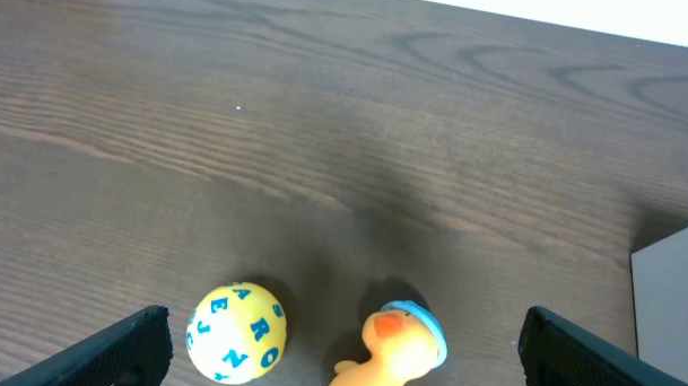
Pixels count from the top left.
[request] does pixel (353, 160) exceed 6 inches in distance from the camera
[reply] yes
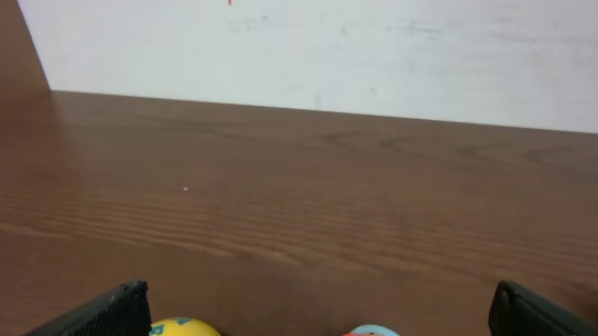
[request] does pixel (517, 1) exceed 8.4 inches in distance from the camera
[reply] yes
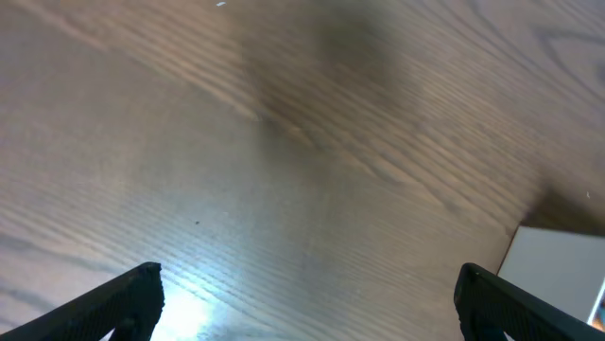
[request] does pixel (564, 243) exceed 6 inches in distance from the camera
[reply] yes
